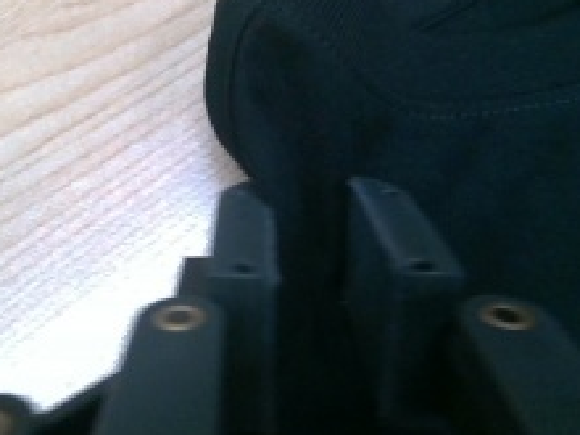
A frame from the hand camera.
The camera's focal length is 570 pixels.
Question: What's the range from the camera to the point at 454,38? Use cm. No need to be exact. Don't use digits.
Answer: Eleven centimetres.

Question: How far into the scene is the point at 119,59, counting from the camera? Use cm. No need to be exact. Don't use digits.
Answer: Twelve centimetres.

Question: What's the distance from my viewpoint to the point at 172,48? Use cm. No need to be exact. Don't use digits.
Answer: Twelve centimetres.

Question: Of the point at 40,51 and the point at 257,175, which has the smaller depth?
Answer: The point at 257,175.

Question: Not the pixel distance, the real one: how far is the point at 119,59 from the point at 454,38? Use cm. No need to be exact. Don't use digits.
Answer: Seven centimetres.

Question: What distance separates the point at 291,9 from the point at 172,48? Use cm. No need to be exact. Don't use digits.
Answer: Four centimetres.

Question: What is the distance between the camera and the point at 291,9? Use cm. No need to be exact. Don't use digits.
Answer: Ten centimetres.

